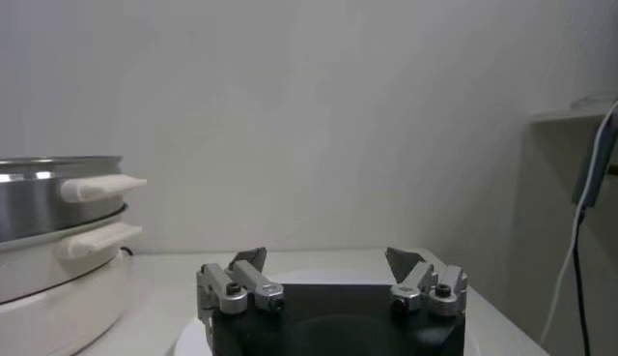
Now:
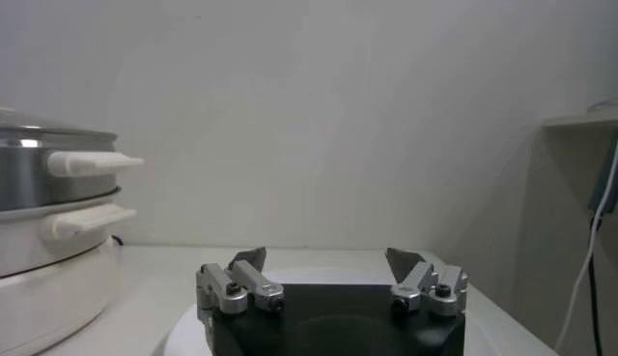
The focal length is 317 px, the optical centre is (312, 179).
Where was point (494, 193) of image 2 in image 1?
[486, 190]
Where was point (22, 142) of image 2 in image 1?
[37, 175]
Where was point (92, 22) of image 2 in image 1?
[92, 46]
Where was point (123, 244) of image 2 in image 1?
[133, 254]
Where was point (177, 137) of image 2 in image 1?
[178, 151]
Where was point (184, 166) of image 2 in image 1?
[186, 178]
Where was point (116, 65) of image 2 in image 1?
[116, 85]
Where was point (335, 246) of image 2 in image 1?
[334, 247]
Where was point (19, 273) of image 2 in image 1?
[41, 291]
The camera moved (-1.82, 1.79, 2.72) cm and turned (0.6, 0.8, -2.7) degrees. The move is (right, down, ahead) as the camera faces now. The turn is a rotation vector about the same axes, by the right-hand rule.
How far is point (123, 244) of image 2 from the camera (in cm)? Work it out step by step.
Match in image 1: (133, 254)
Lens distortion: small
With the camera's turn undone = (133, 254) rotated by (-0.6, -0.8, 2.7) degrees = (123, 249)
Disparity in y = 249 - 244 = 5 px, too small to triangulate
Depth ≈ 64.9 cm
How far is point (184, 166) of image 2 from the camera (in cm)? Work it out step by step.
Match in image 1: (186, 178)
Lens distortion: small
With the camera's turn undone = (186, 178) rotated by (-0.6, -0.8, 2.7) degrees = (181, 175)
Disparity in y = 175 - 166 = 9 px, too small to triangulate
Depth ≈ 64.1 cm
